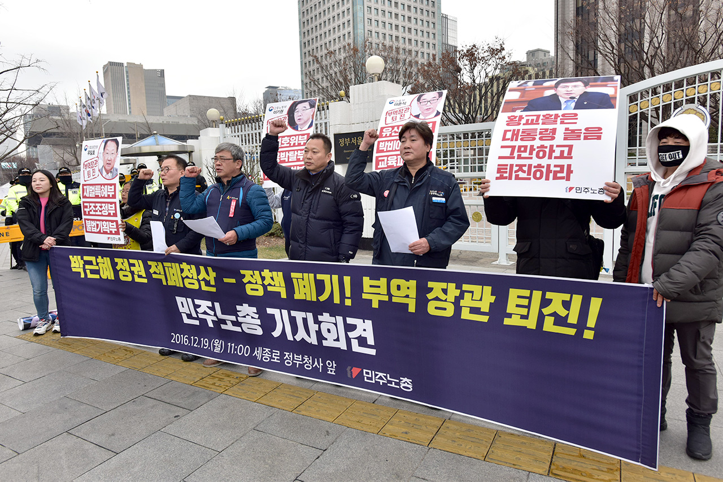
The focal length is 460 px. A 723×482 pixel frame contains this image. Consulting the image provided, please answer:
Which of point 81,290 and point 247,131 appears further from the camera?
point 247,131

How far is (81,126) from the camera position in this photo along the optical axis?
25344 millimetres

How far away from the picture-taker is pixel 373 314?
3037 millimetres

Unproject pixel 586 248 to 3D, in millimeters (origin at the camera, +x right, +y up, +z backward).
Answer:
(1437, -51, -2941)

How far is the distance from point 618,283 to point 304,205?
7.73 feet

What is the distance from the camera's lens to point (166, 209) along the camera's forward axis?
4.44 meters

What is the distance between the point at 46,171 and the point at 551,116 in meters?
5.10

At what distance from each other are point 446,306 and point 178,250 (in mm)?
2590

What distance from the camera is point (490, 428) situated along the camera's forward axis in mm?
2973

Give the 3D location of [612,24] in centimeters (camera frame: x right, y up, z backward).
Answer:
(812, 703, -1491)

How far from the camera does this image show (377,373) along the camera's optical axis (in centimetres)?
310

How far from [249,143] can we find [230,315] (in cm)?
1023

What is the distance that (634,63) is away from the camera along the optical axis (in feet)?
59.1

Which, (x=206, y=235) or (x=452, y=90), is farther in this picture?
(x=452, y=90)

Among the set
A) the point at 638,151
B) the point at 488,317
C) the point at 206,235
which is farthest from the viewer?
the point at 638,151

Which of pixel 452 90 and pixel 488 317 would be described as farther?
pixel 452 90

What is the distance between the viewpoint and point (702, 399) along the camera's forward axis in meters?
2.58

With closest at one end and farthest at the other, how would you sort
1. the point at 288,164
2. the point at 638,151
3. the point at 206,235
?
the point at 206,235 → the point at 638,151 → the point at 288,164

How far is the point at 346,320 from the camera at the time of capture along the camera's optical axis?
124 inches

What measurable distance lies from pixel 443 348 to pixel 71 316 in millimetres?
4047

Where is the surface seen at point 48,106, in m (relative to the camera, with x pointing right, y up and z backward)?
(-11.74, 5.05, -17.27)

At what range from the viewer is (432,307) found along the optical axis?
282 centimetres

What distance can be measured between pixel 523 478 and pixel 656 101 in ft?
16.3
